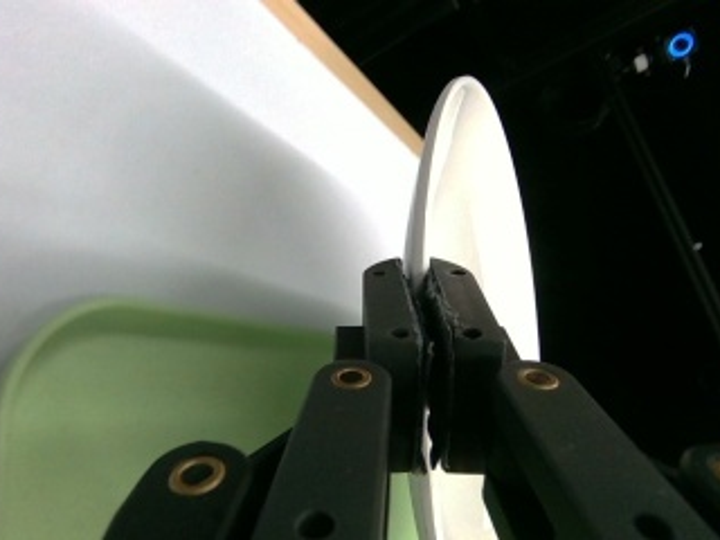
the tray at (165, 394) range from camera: 16.0 cm.
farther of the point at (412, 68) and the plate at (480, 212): The point at (412, 68).
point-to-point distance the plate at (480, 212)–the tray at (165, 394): 15.9 cm.
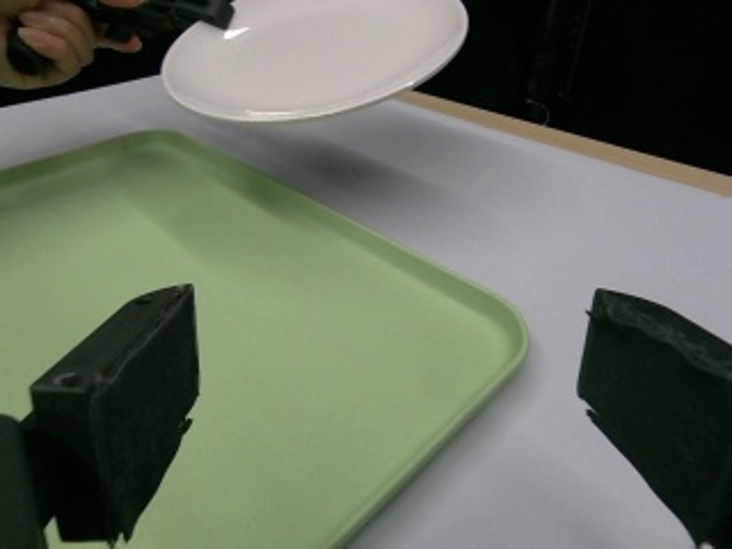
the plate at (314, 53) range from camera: 35.1 cm.
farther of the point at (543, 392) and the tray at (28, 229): The tray at (28, 229).
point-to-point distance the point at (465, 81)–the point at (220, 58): 135.0 cm.
